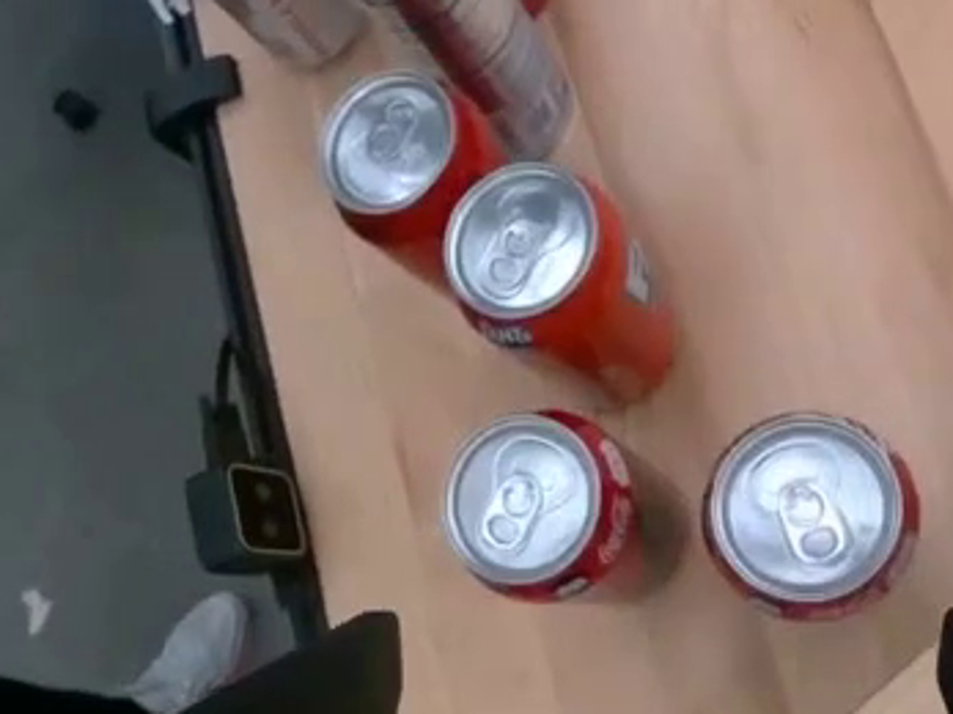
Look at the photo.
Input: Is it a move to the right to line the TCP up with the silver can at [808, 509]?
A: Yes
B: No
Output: A
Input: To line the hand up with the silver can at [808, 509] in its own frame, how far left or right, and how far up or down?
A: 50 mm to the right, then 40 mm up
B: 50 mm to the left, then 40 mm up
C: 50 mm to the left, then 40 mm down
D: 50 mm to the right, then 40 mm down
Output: D
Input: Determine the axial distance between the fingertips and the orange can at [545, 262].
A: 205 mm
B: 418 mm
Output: A
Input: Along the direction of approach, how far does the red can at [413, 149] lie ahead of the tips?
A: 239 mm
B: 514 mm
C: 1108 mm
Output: A
